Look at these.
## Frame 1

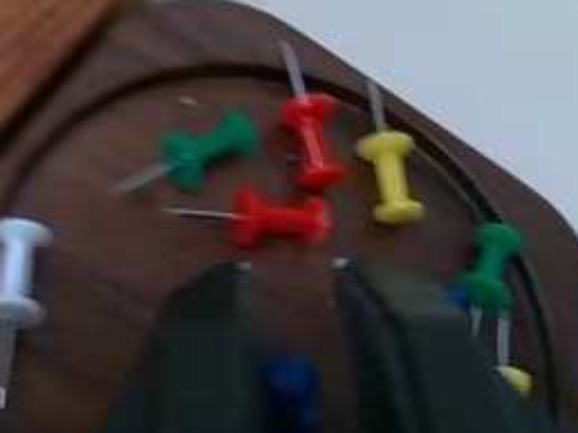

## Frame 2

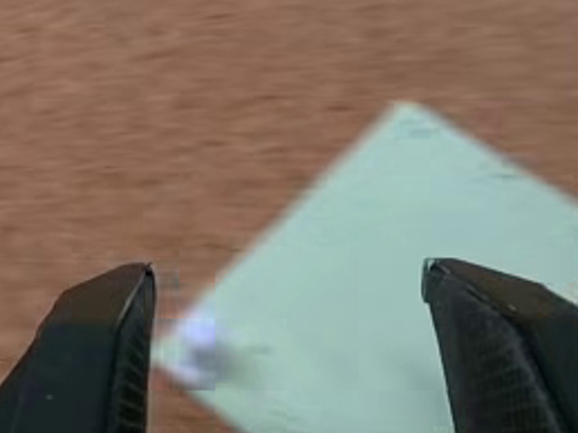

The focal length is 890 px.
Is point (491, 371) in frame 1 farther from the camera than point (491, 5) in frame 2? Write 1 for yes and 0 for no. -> 0
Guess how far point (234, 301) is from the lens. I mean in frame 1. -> Roughly 8.5cm
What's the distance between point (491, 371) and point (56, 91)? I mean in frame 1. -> Roughly 7.6cm
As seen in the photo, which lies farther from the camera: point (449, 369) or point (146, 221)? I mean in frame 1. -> Point (146, 221)
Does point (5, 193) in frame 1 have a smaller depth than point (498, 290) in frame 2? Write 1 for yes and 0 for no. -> 0
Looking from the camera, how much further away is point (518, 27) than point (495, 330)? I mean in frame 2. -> Roughly 11.3cm
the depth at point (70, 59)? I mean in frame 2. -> Roughly 17.6cm
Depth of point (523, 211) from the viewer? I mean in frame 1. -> Roughly 14.9cm
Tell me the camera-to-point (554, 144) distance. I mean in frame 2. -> Roughly 17.8cm
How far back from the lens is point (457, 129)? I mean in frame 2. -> Roughly 17.7cm
